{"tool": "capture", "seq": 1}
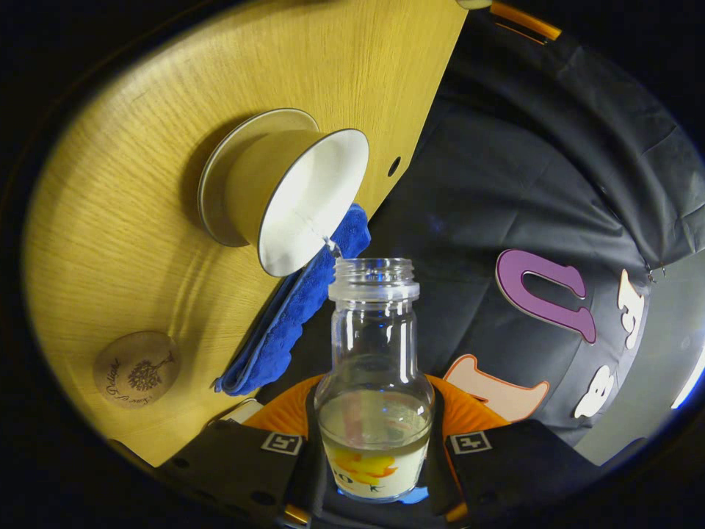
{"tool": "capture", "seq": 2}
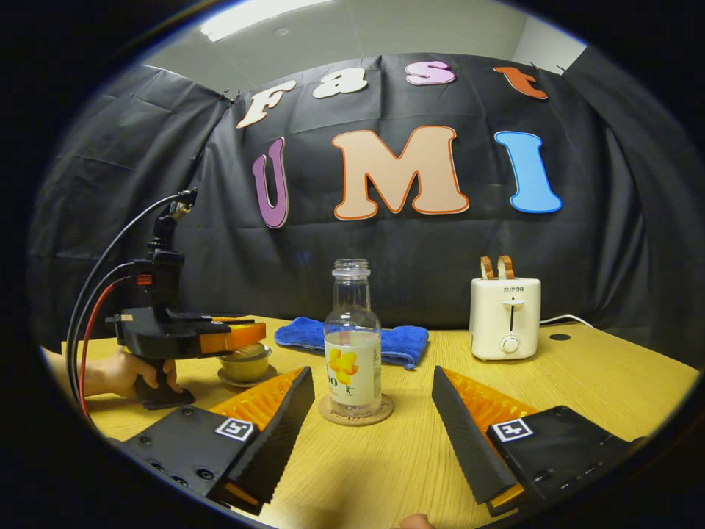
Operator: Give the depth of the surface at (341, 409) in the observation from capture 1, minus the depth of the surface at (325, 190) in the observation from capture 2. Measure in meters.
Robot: -0.650 meters
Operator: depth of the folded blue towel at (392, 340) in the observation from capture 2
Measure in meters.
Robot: 0.482 meters
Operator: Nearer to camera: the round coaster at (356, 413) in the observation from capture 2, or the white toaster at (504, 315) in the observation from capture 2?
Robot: the round coaster
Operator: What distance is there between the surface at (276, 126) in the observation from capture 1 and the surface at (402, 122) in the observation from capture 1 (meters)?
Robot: 0.370 meters
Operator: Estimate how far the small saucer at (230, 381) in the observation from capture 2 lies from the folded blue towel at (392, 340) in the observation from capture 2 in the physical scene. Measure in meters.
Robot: 0.342 meters
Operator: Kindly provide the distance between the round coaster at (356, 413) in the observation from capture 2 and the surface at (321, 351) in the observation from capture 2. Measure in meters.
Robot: 0.251 meters
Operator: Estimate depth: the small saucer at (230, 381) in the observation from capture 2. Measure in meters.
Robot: 0.295 meters
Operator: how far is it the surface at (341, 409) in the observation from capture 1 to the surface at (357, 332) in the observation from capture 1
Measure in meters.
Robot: 0.040 meters
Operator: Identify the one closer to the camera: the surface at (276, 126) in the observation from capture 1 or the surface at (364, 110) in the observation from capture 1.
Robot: the surface at (276, 126) in the observation from capture 1
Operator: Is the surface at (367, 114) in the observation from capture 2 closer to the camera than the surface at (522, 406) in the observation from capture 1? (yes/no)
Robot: no
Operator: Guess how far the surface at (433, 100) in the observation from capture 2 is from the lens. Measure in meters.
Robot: 0.614 meters
